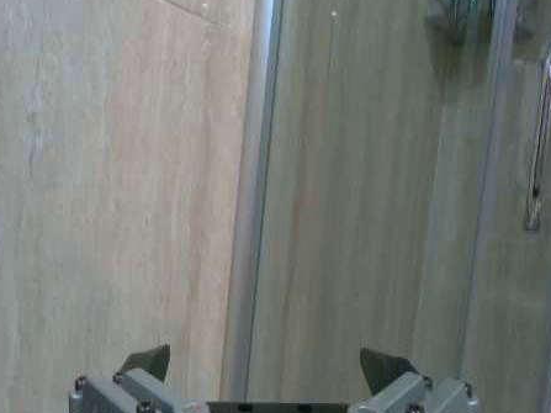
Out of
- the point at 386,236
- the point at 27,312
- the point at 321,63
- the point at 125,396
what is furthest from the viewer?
the point at 321,63

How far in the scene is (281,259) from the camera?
0.67 meters

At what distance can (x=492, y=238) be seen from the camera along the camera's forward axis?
0.48 meters

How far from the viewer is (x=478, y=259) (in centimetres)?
48.5

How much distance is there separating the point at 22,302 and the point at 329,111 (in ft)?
1.54

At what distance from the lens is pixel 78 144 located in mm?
504

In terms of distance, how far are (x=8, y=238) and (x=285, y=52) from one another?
470 mm

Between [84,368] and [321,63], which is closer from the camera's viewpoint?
[84,368]

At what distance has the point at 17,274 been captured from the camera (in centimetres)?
46.2

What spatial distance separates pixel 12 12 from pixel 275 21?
1.316ft

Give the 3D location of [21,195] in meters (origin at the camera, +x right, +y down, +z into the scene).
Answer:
(-0.305, -0.010, 0.460)

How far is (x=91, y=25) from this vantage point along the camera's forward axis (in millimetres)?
505

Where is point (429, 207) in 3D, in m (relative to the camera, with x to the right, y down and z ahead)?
(0.196, 0.002, 0.526)

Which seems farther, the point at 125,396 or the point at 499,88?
the point at 499,88

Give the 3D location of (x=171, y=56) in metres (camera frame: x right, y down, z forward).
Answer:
(-0.154, -0.168, 0.592)

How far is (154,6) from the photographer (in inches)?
22.33

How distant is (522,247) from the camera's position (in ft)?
1.54

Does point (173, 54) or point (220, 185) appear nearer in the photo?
point (173, 54)

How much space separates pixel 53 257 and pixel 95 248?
2.14 inches

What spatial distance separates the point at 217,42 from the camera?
2.132 ft

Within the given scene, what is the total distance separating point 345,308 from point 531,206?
247mm

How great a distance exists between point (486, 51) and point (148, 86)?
1.435 feet

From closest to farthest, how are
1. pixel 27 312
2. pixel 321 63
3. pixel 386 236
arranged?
pixel 27 312
pixel 386 236
pixel 321 63
